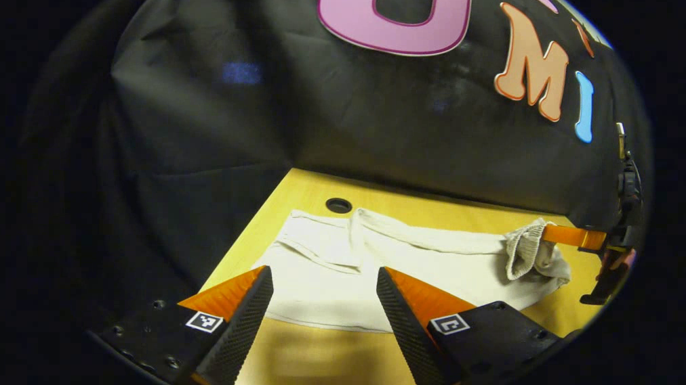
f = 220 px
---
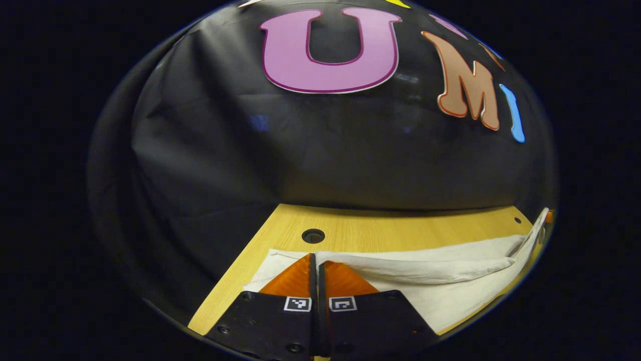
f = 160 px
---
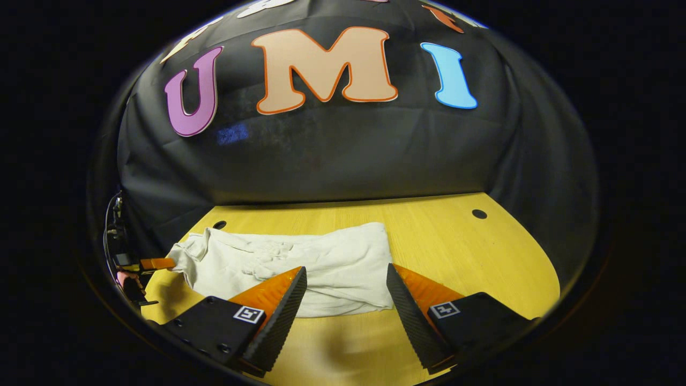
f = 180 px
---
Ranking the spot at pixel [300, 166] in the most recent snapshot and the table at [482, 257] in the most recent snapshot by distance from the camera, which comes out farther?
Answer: The spot at pixel [300, 166] in the most recent snapshot
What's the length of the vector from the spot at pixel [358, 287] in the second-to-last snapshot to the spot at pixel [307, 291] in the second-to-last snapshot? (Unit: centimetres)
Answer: Approximately 3.2 centimetres
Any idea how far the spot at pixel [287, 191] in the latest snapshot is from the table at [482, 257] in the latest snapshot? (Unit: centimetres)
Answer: Approximately 56.1 centimetres
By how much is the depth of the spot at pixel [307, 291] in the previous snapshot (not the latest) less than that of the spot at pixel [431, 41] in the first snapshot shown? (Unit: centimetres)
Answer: 4.6 centimetres
